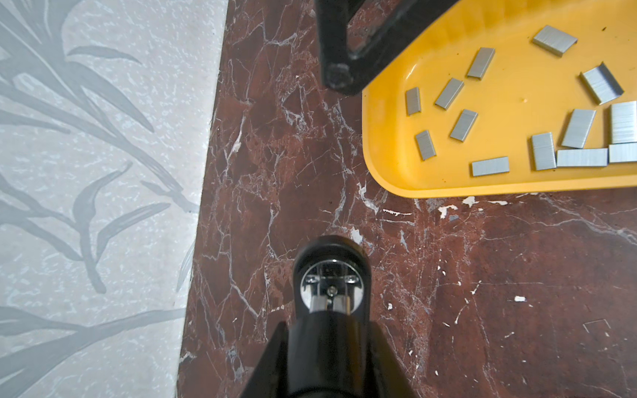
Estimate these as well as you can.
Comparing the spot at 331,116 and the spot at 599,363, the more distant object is the spot at 331,116.
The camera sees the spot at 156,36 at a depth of 492mm.
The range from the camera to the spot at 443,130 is 241mm.
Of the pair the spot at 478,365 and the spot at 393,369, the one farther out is the spot at 478,365.
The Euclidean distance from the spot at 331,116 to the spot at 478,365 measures 296mm.
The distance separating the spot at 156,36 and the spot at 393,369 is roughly 635mm.
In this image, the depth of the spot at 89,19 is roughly 421mm.
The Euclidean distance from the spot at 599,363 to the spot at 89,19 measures 731mm.
